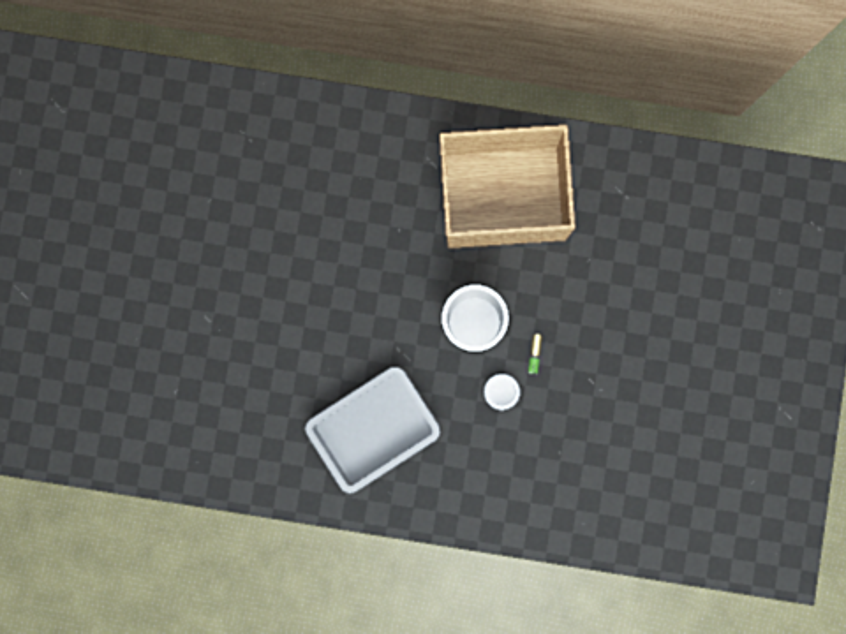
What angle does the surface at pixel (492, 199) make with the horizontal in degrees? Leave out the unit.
0
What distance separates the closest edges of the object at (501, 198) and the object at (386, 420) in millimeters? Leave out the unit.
150
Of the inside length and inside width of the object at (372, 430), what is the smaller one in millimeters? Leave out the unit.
79
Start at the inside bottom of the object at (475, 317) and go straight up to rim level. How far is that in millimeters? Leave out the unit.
95
